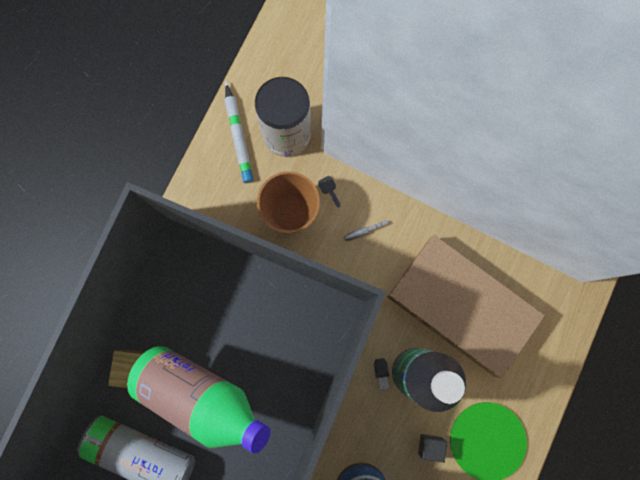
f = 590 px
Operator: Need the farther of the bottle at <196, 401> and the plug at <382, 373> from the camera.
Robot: The plug, I'd say.
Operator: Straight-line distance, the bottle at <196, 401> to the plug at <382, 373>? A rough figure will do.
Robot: About 10 in, straight-line.
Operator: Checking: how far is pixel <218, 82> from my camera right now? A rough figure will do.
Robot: That's 65 in.
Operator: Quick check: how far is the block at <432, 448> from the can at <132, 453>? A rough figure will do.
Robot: Just about 14 in.
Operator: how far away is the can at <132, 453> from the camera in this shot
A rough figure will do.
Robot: Depth: 28 in.
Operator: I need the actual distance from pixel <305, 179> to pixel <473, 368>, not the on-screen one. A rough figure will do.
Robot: 13 in
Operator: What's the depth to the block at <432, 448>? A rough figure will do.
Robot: 28 in or so.
